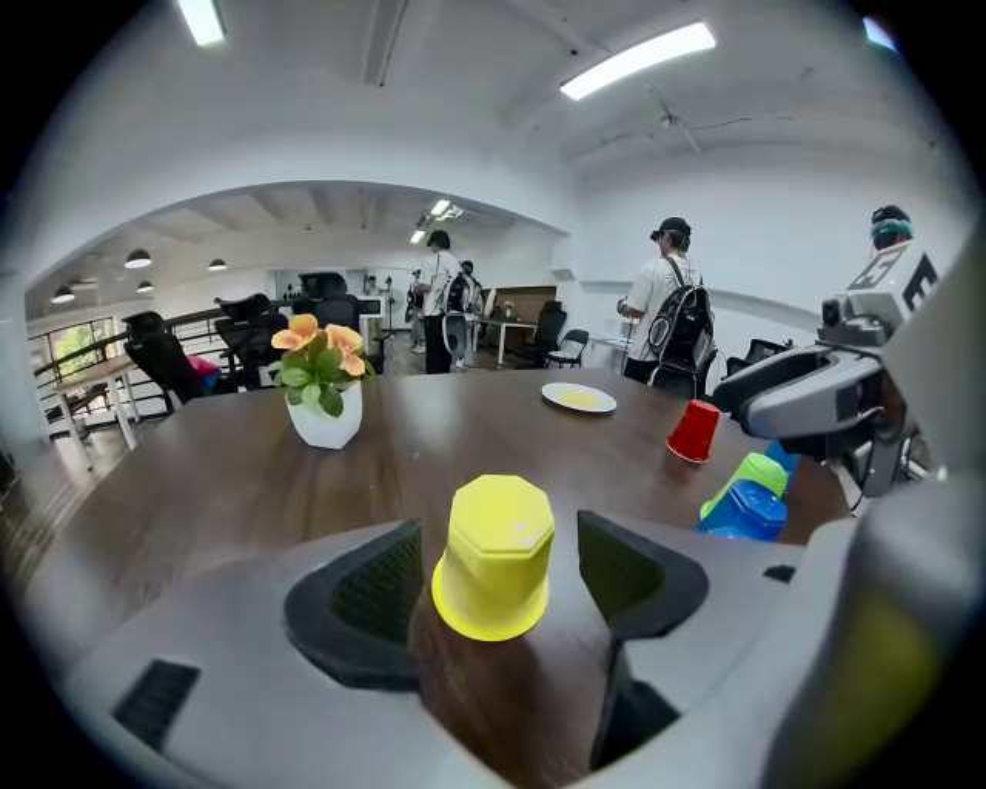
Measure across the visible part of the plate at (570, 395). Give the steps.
True size ≈ 15.5 cm
Edge pixels: (541, 390), (615, 405)
Size in the image = √((615 − 541)² + (405 − 390)²) = 76 px
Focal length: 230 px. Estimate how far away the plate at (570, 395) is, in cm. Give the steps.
Distance = focal length × true size ÷ size in the image = 230 × 15.5 ÷ 76 = 46.9 cm
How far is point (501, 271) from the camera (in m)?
4.20
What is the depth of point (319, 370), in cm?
18.7
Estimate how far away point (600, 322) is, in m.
2.73
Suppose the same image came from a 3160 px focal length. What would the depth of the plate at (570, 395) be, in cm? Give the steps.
Distance = focal length × true size ÷ size in the image = 3160 × 15.5 ÷ 76 = 644.5 cm
